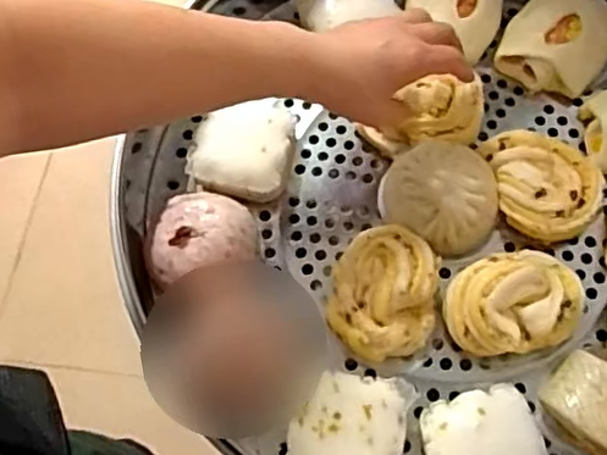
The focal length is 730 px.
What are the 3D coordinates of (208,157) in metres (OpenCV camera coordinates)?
(-0.077, -0.057, 0.592)

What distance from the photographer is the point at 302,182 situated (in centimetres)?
62.5

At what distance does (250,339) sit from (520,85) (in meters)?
0.327

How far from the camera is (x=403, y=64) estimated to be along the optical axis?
49.6 cm

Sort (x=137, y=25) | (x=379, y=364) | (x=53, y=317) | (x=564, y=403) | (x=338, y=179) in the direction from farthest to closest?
(x=53, y=317) → (x=338, y=179) → (x=379, y=364) → (x=564, y=403) → (x=137, y=25)

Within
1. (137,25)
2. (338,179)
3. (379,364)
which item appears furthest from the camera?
(338,179)

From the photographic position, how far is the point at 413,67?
502 mm

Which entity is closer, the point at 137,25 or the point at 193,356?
the point at 137,25

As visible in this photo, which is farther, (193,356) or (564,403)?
(193,356)

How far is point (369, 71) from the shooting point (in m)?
0.483

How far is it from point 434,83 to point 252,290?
0.765ft

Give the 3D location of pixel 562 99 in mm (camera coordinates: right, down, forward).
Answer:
(234, -116, 639)

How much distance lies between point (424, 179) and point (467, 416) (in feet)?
0.565

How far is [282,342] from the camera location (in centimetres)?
58.2

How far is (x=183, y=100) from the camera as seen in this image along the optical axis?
0.418m

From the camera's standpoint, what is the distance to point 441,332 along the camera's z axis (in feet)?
1.867

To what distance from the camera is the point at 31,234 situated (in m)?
1.461

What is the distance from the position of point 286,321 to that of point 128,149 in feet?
0.689

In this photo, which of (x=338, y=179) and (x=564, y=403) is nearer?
(x=564, y=403)

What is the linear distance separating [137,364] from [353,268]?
35.22 inches

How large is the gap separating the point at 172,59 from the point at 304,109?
0.862ft

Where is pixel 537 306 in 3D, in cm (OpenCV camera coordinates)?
(17.7, 5.9, 54.2)

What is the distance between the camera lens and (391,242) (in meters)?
0.569
